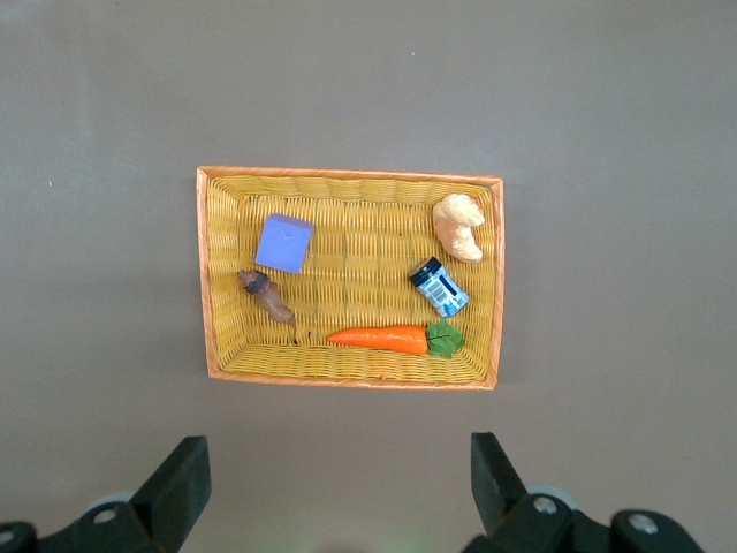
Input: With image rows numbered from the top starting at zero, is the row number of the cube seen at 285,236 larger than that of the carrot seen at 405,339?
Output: No.
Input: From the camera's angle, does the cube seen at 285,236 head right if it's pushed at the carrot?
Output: Yes.
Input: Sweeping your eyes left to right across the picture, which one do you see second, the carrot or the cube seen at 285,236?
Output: The carrot.
